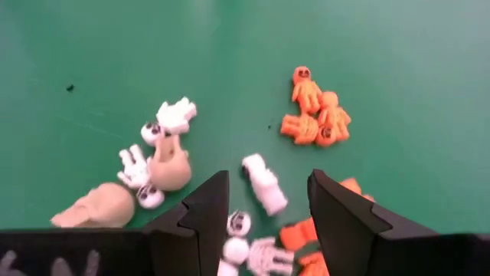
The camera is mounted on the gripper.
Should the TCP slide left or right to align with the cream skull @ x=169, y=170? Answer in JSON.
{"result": "left"}
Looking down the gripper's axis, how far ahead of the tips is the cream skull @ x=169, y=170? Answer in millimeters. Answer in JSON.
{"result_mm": 16}
